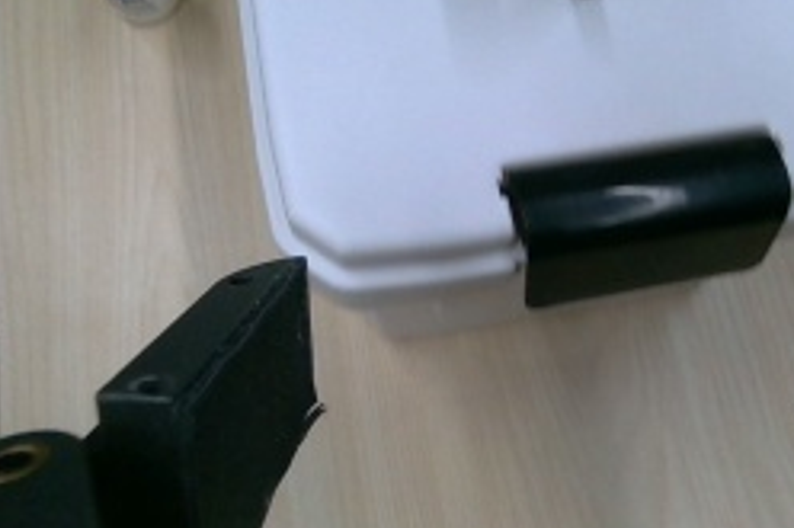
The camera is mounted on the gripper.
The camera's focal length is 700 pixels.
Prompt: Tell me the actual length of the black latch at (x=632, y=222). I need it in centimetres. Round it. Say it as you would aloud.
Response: Seven centimetres

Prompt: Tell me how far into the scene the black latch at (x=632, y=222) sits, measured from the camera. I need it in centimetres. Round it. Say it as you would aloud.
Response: Seventeen centimetres

